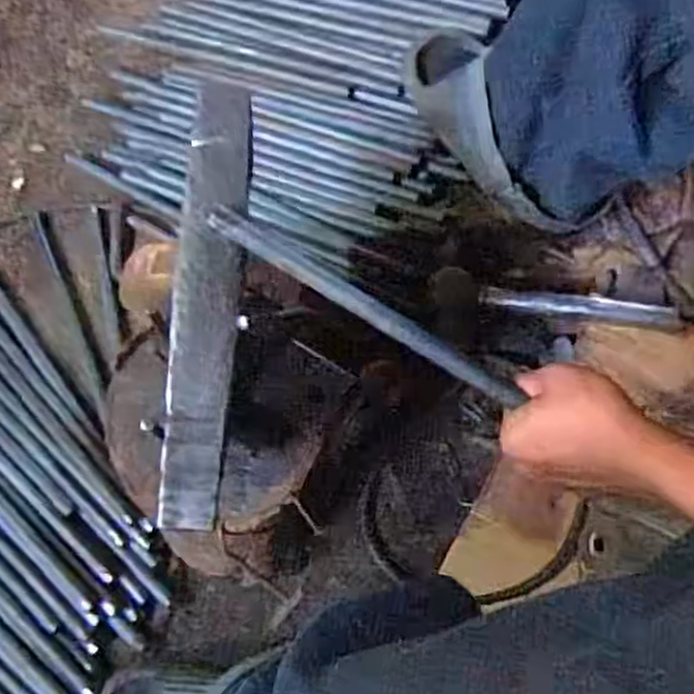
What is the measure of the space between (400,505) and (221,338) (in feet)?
1.19

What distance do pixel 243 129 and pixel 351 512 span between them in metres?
0.42

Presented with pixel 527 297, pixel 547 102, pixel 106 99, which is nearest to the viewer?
pixel 547 102

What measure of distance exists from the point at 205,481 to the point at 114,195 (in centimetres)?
56.2

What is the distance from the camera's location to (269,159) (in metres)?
0.86

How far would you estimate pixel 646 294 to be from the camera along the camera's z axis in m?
0.79

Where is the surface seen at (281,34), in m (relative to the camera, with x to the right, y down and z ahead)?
(-0.079, -0.378, 0.885)

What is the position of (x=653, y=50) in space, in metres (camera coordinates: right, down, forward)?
(0.206, -0.199, 0.492)

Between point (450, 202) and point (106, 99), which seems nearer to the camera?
point (450, 202)

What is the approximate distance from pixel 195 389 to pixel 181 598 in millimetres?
354

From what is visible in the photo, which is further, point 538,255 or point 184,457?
point 538,255

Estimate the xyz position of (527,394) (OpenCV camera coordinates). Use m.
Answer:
(0.122, 0.032, 0.494)

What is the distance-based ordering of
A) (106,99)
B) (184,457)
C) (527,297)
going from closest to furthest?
(184,457)
(527,297)
(106,99)

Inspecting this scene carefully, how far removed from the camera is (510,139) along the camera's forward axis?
2.266 feet

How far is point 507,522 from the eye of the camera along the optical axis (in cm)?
74.2

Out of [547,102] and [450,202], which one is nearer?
[547,102]

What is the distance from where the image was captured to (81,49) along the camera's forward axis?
3.292ft

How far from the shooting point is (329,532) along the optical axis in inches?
29.57

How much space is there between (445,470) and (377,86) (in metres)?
0.45

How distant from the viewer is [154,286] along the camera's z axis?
2.227 feet

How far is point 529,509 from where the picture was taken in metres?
0.75

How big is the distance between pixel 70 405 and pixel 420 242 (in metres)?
0.43

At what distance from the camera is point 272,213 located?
33.16 inches
